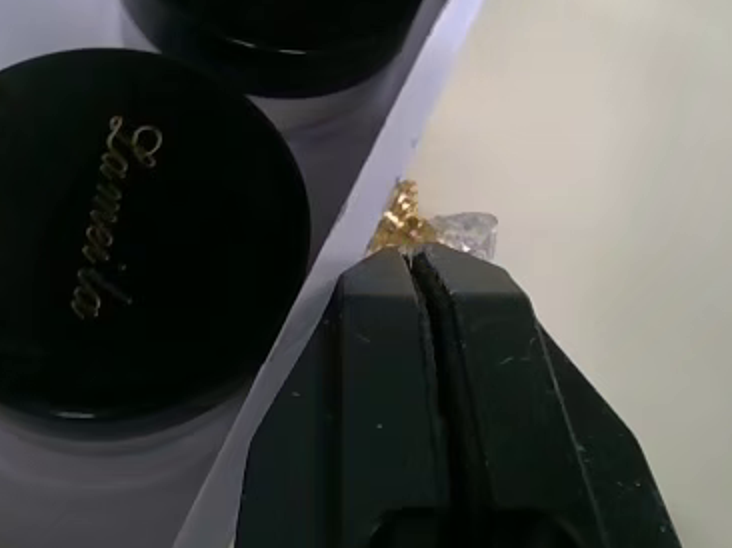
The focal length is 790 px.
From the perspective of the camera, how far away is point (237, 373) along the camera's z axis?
3.45 inches

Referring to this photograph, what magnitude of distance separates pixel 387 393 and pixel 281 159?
46 mm

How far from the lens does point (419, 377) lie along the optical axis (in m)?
0.066

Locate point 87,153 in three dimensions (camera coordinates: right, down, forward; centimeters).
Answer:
(-3.5, -1.5, 9.5)

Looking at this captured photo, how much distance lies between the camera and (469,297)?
2.99 inches

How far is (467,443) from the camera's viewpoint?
2.47 inches

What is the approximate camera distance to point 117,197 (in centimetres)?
9.4

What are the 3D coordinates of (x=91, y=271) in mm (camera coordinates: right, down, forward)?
(-31, 0, 89)

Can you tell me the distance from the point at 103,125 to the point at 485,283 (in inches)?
2.06

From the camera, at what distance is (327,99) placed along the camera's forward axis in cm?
12.6

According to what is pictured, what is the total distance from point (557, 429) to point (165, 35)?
0.274 feet

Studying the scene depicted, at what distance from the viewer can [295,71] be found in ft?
0.381

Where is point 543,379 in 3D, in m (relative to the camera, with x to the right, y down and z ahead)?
(0.015, 0.009, 0.067)

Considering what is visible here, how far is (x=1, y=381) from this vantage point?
82mm

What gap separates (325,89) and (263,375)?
5.5cm

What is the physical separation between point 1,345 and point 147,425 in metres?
0.018

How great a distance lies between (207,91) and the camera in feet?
0.341
